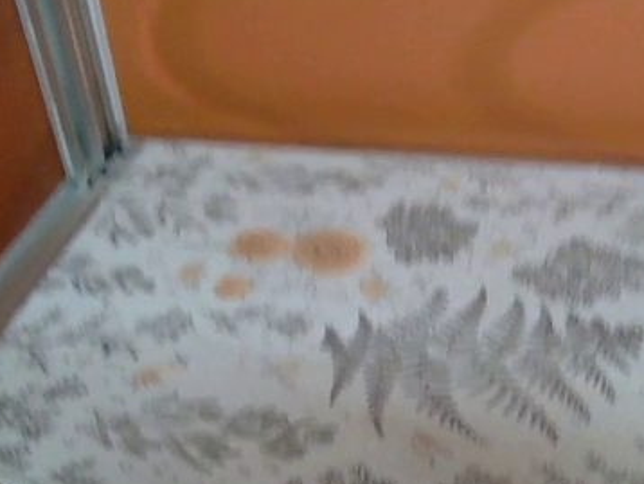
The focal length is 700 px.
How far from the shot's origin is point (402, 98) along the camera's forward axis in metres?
0.507

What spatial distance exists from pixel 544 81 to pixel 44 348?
0.357 m

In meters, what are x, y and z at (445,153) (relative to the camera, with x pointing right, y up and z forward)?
(0.088, 0.063, 0.502)

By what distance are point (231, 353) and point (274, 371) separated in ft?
0.081

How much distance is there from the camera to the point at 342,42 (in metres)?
0.492

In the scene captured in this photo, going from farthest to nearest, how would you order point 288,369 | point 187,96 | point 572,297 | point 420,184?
point 187,96 > point 420,184 > point 572,297 > point 288,369

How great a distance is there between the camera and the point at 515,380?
311 mm

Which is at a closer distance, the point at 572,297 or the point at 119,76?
the point at 572,297

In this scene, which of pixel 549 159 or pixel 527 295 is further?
pixel 549 159

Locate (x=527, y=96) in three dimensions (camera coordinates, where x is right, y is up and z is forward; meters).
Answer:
(0.143, 0.101, 0.489)

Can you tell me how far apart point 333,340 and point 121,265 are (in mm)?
133

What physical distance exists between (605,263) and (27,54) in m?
0.399

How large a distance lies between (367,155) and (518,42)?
125 millimetres

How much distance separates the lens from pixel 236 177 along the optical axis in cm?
46.5

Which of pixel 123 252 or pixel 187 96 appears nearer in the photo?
pixel 123 252

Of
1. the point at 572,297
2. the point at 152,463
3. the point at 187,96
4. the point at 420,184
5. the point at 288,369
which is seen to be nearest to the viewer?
the point at 152,463

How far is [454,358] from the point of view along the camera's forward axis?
0.324m

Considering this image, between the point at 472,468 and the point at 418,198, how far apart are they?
7.89 inches

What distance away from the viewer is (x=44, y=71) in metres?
0.502

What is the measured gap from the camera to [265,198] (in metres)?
0.443

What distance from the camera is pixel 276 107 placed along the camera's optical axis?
20.80 inches

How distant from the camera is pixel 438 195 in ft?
1.443

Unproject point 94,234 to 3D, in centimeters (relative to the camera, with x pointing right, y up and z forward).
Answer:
(-13.3, 0.4, 41.8)
